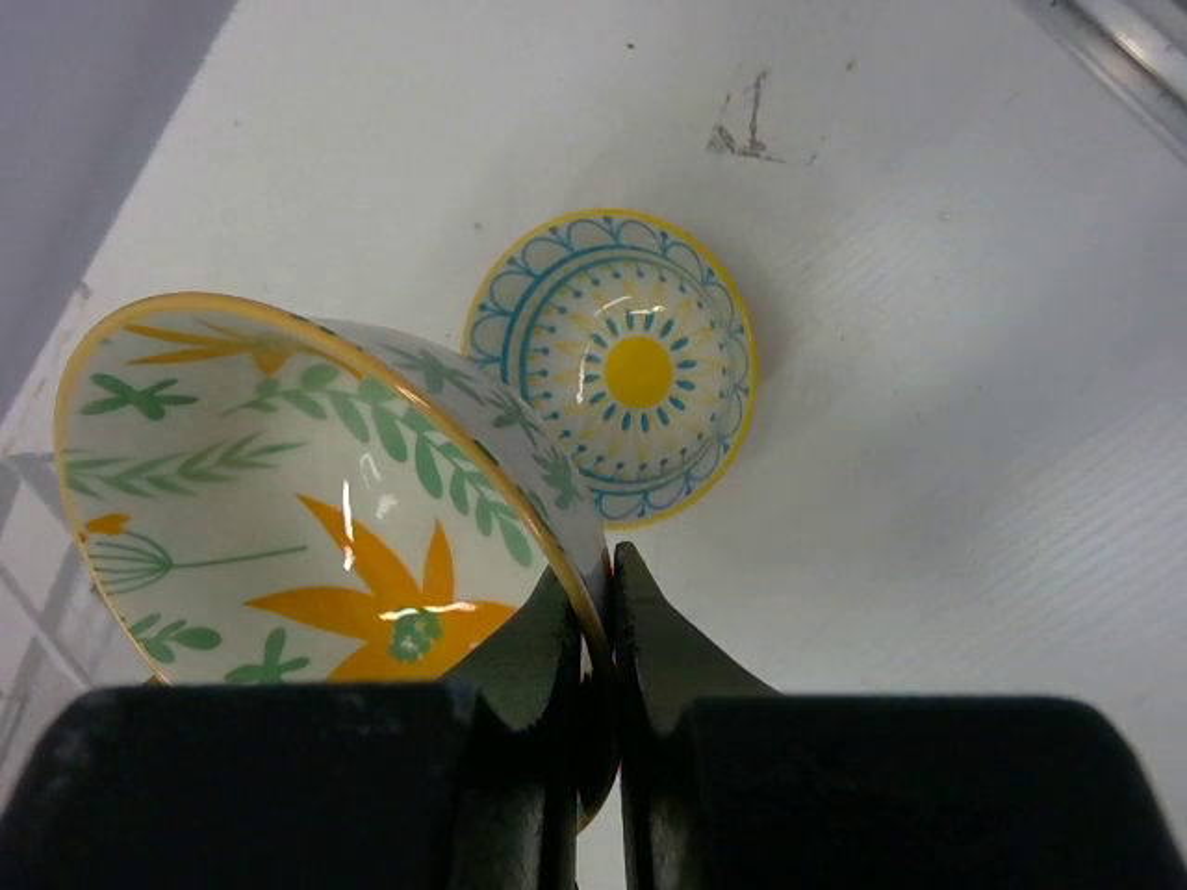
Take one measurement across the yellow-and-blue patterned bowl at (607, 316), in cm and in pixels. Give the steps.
Real size ~ 11.8 cm
Edges: (529, 233), (726, 469)
Size in pixels = sqrt((726 - 529)**2 + (469 - 233)**2) = 307 px
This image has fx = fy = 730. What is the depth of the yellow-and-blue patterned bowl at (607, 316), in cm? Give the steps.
Depth = focal length * real size / size in pixels = 730 * 11.8 / 307 = 28.1 cm
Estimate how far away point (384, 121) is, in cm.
35.7
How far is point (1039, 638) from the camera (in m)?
0.28
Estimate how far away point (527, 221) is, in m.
0.34
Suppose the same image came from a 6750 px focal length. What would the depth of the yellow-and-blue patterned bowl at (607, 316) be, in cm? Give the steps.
Depth = focal length * real size / size in pixels = 6750 * 11.8 / 307 = 259.4 cm
